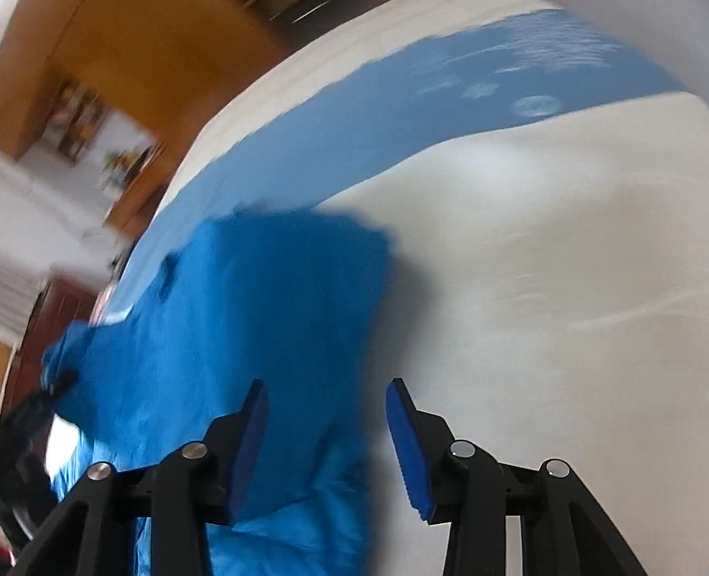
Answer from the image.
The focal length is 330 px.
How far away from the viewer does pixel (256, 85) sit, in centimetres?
Roughly 82.9 cm.
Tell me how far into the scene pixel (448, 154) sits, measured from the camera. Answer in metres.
Somewhere near 0.248 m.
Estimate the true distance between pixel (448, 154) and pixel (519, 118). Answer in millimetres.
The distance is about 73 mm.
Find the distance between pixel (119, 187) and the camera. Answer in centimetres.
It's about 233.8 cm away.
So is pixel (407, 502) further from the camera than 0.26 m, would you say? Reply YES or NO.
NO
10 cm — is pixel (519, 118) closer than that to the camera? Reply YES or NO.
NO
